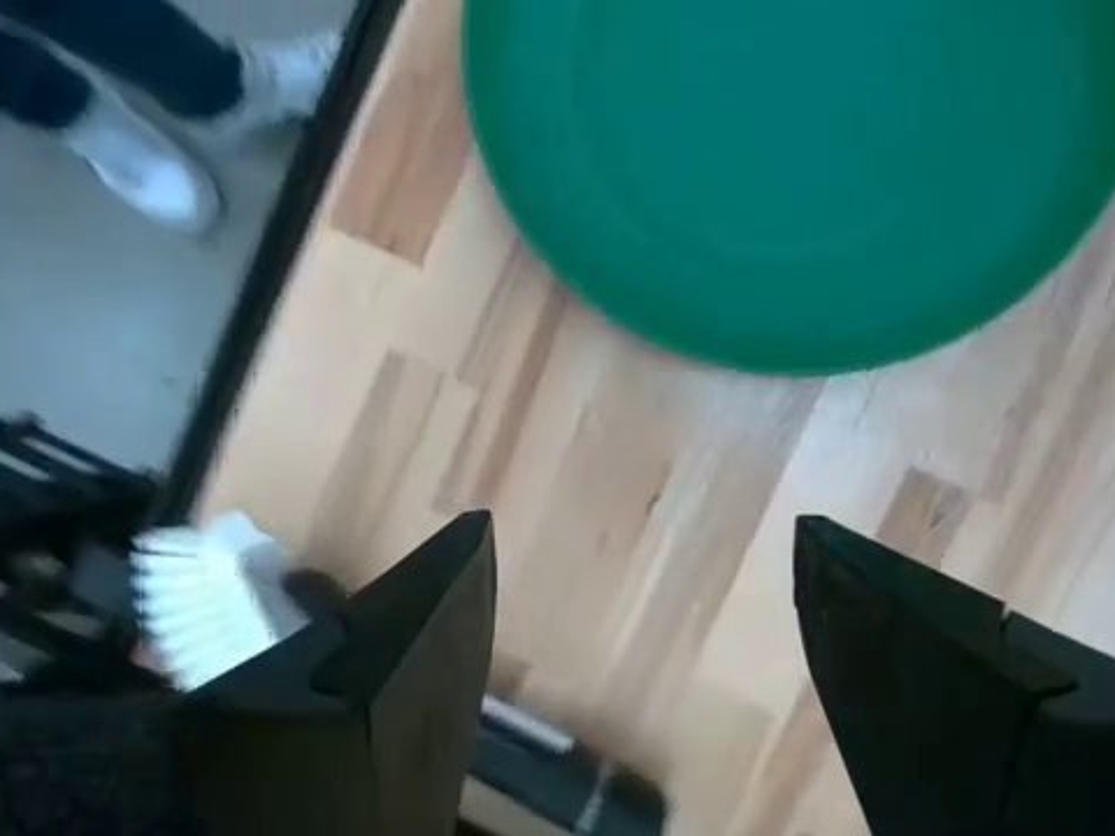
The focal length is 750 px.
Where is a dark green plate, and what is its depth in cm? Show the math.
Position in the image: (804, 175)
Endpoints: (498, 186), (1113, 186)
Span in pixels = 1113 - 498 = 615 px
Physical span ≈ 23.2 cm
Distance from the camera = focal length * physical span / span in pixels = 750 * 23.2 / 615 = 28.3 cm
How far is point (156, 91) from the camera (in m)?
0.922
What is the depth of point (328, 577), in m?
0.319
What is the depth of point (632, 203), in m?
0.304
